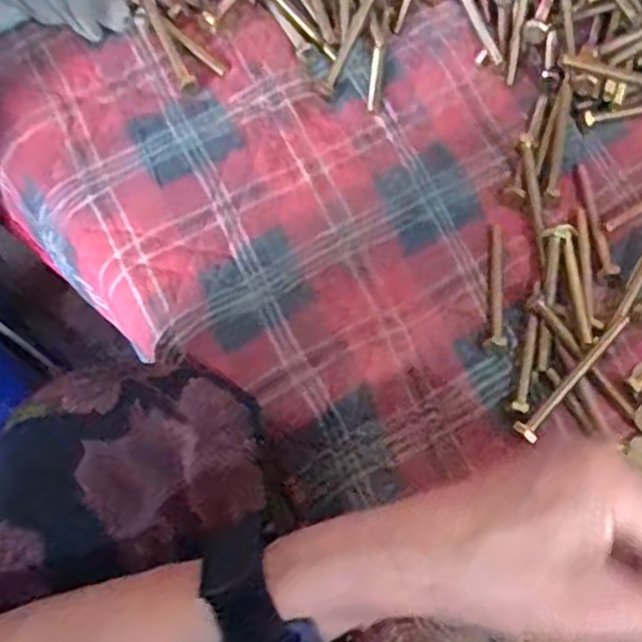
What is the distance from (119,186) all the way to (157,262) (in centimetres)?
5.6

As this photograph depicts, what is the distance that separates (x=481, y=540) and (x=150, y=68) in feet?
1.305

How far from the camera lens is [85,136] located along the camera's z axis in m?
0.507

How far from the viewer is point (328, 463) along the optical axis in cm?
36.5

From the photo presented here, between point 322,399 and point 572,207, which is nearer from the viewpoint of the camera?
point 322,399

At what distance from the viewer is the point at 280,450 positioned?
1.186ft

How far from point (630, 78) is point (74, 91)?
34.4 cm

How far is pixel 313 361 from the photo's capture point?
401 mm

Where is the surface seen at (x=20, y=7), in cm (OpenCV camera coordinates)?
(-17.7, -18.4, 54.0)

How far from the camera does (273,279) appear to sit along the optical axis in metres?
0.439

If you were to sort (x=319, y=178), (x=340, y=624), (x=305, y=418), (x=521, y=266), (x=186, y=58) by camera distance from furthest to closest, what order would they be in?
(x=186, y=58), (x=319, y=178), (x=521, y=266), (x=305, y=418), (x=340, y=624)

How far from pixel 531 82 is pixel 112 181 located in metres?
0.267

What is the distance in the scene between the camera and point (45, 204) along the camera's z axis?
1.630ft

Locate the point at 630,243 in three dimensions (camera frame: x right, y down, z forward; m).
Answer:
(0.179, -0.044, 0.424)

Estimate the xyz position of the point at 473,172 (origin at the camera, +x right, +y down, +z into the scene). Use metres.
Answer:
(0.095, -0.088, 0.469)

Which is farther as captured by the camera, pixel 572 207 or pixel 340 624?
pixel 572 207

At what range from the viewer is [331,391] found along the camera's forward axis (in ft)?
1.274

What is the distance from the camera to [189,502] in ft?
1.066

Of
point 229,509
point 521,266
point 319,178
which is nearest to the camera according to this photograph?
point 229,509

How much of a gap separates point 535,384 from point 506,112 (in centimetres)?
19.5

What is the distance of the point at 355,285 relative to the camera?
1.388ft

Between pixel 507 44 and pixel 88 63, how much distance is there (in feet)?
0.858

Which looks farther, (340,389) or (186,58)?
(186,58)
